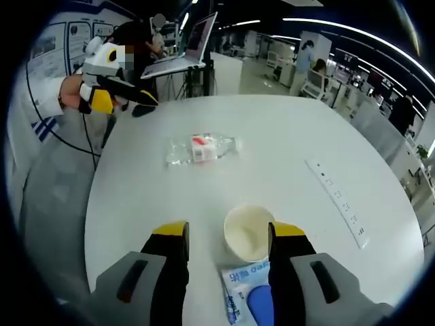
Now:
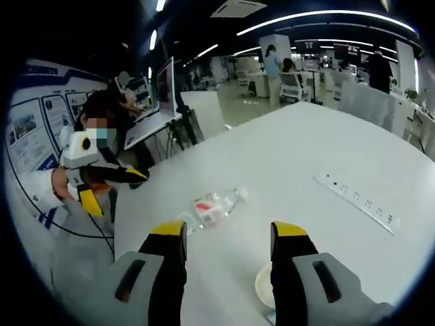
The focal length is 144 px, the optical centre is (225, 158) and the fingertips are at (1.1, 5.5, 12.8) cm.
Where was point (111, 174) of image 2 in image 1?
[125, 91]
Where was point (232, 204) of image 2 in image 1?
[224, 151]
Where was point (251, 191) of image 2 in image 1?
[245, 146]
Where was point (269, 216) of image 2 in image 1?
[255, 176]
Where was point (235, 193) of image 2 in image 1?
[230, 142]
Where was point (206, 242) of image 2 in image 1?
[189, 176]
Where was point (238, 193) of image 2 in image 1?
[234, 143]
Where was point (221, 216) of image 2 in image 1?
[210, 158]
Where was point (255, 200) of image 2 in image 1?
[247, 157]
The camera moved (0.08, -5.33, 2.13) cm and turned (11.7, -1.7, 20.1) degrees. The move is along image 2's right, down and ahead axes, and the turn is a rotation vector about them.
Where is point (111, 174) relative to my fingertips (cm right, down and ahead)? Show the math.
In image 1: (125, 91)
Lens distortion: too large to triangulate
Depth: about 21.8 cm
Right of the camera: about -22.5 cm
Down from the camera: about 3.2 cm
From the fingertips = (right, down, depth) - fingertips = (-22.5, 3.2, 21.8) - (1.1, 5.5, 12.8) = (-23.6, -2.3, 9.0) cm
Would closing now pinch that exact spot? no
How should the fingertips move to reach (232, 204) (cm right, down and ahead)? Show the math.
In image 1: (224, 151)
Lens distortion: too large to triangulate
Depth: about 30.1 cm
Right of the camera: about 1.6 cm
Down from the camera: about 10.1 cm
From the fingertips = (right, down, depth) - fingertips = (1.6, 10.1, 30.1) - (1.1, 5.5, 12.8) = (0.5, 4.6, 17.3) cm
Would closing now pinch that exact spot? no
